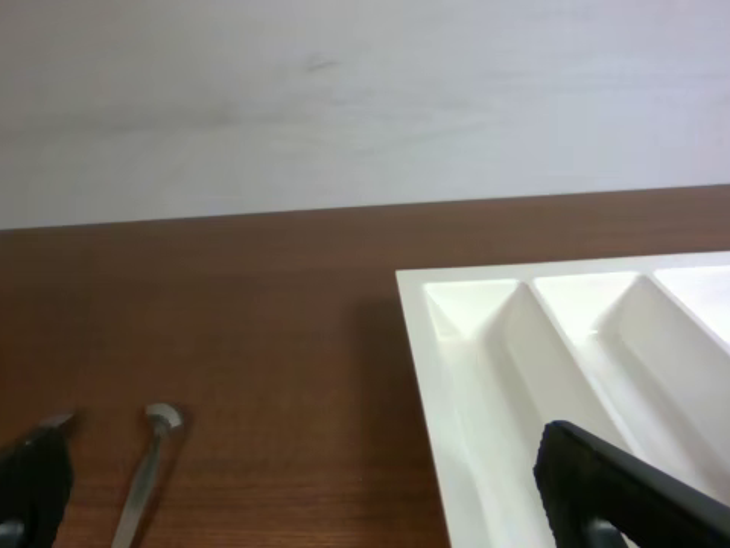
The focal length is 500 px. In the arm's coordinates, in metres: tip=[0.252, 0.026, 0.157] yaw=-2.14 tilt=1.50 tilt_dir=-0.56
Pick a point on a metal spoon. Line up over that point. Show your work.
Metal spoon: at (165, 417)
Where the gripper would land: below the picture
Offset right in the picture ≈ -0.111 m
Offset up in the picture ≈ 0.176 m
Picture right, in the arm's axes = (cos(yaw), sin(yaw)) = (cos(-2.14), sin(-2.14)) = (-0.539, -0.842)
Picture up, in the arm's axes = (-sin(yaw), cos(yaw)) = (0.842, -0.539)
Move = offset right · picture right + offset up · picture up = -0.111 · (-0.539, -0.842) + 0.176 · (0.842, -0.539) = (0.208, -0.001) m
Goal = tip + move = (0.252, 0.026) + (0.208, -0.001) = (0.460, 0.025) m
Length of the move = √(0.208² + (-0.001)²) = 0.208 m
Lined up before the move (within 0.02 m)? 0.208 ≥ 0.02, so no
